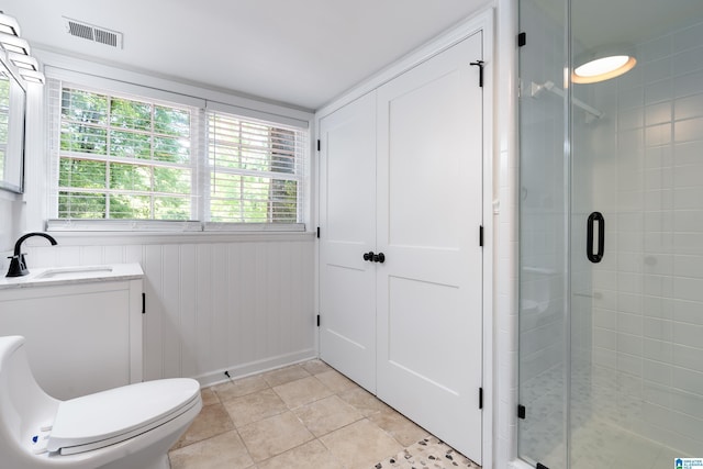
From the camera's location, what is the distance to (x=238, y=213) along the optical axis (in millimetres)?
2664

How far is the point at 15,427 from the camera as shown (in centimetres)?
107

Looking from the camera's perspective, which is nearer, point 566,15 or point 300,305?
point 566,15

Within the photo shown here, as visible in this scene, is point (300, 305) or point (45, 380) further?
point (300, 305)

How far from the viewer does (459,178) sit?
1.75 m

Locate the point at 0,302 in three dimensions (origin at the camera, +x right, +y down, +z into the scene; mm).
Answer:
(-1480, 287, 1372)

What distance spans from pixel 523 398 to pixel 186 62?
2.75 metres

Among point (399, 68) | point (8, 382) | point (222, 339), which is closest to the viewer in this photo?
point (8, 382)

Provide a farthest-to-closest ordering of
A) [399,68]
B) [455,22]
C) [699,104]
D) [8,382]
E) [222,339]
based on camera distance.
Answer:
[222,339] → [399,68] → [455,22] → [699,104] → [8,382]

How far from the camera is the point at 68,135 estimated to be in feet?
6.71

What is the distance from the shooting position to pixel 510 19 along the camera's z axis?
59.2 inches

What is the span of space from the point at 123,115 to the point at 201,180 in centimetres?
63

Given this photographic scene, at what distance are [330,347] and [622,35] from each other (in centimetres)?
271

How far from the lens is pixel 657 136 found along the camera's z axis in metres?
1.41

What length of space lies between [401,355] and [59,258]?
2189mm

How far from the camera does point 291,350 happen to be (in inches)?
114

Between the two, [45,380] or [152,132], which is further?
[152,132]

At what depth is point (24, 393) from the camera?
1213mm

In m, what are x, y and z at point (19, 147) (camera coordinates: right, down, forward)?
(-1.83, -0.48, 1.79)

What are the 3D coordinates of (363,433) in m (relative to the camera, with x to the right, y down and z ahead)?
(0.07, 1.17, 1.91)

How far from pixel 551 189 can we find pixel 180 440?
2361 mm

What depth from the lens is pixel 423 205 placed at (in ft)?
6.41

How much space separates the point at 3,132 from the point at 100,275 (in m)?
0.83
